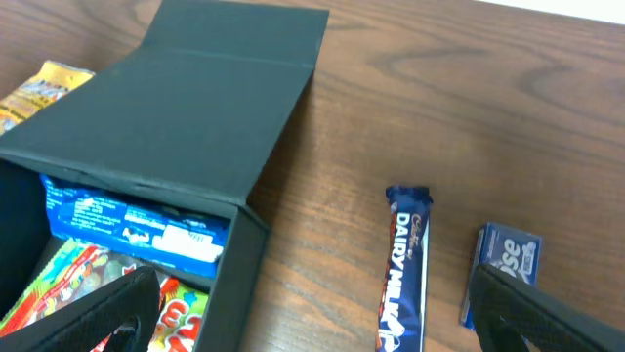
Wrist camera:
How much further along its pointing direction must the tool tip go to reach the level of the lid located at (170,125)? -> 16.6 centimeters.
Which way should the end effector shift to line up with the lid located at (170,125), left or right? -> Left.
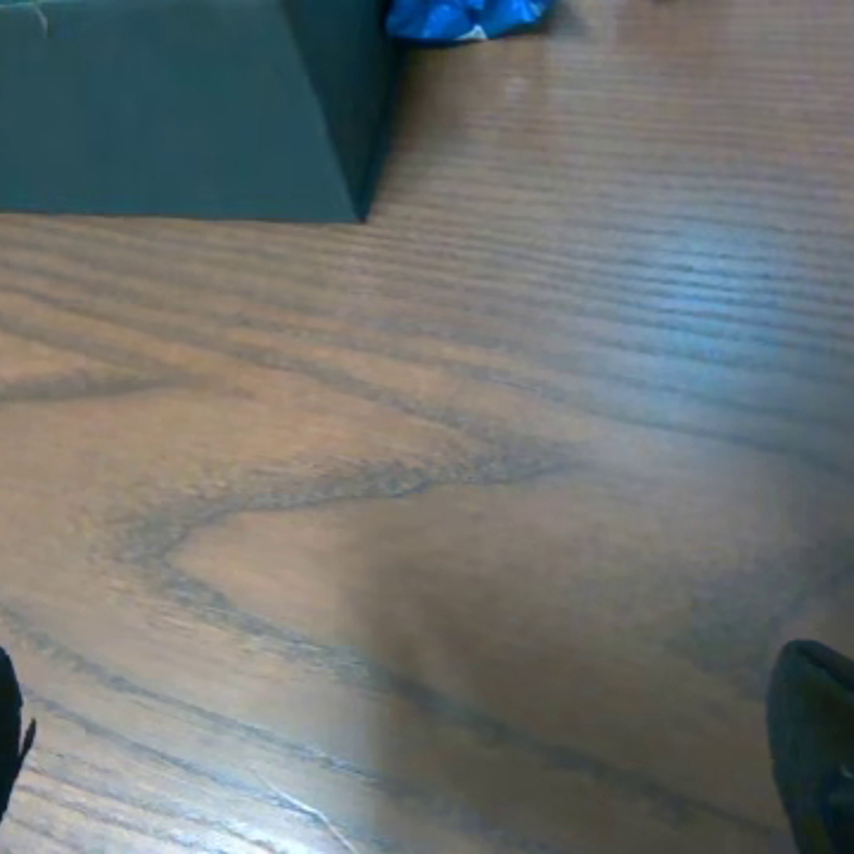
How much further along its pointing direction must the tool tip go to reach the level of the box located at (176,107)? -> 13.8 centimeters.
Which way should the end effector shift to line up with the box located at (176,107), left or right? -> Left.
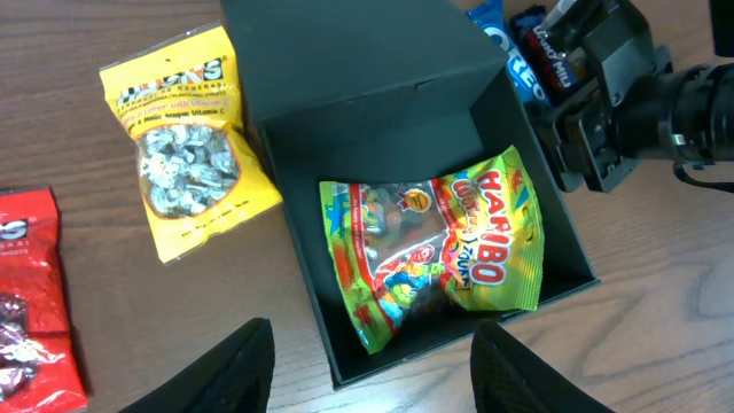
How much further along its pointing direction must the tool tip go to reach the level of the box located at (379,84)? -> 20.7 centimeters.
Which way should the end effector shift to line up with the yellow packet located at (172,86), left or right? -> Left.
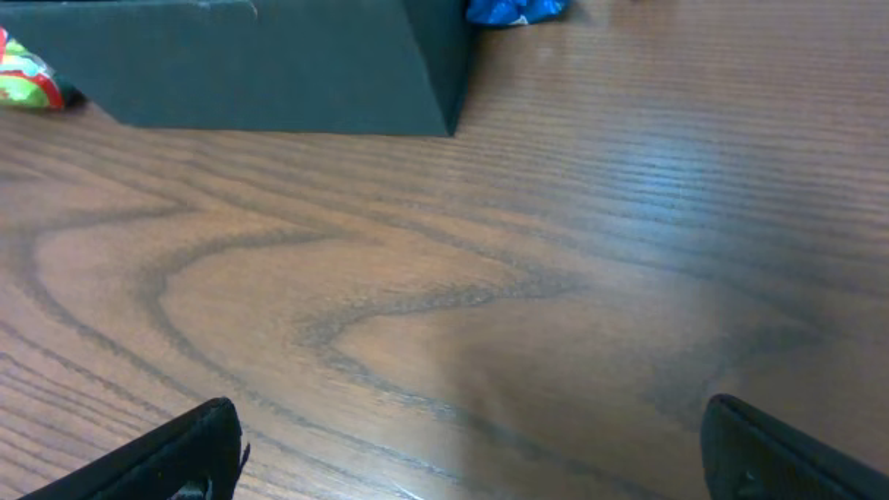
How much further along its pointing direction must the tool tip go to reach the level of the box located at (342,66)? -> 13.8 centimeters.
Which way should the end effector shift to line up with the box located at (342,66), left or right? -> Left.
